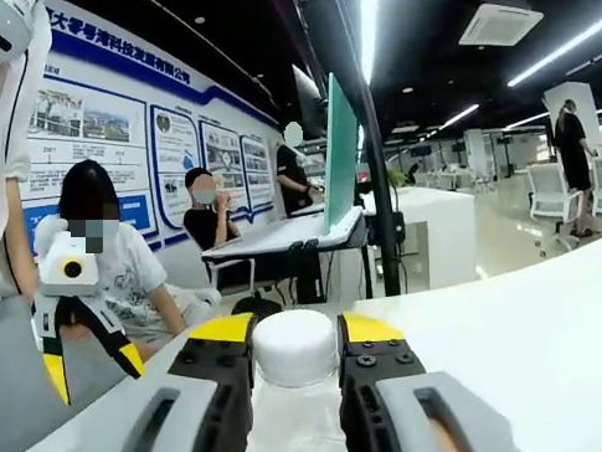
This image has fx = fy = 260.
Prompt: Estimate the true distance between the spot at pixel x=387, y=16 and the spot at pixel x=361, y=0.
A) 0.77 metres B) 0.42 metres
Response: A) 0.77 metres

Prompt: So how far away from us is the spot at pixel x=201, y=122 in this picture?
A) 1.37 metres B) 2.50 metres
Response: B) 2.50 metres

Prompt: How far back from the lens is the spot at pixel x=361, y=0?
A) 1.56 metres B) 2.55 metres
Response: A) 1.56 metres

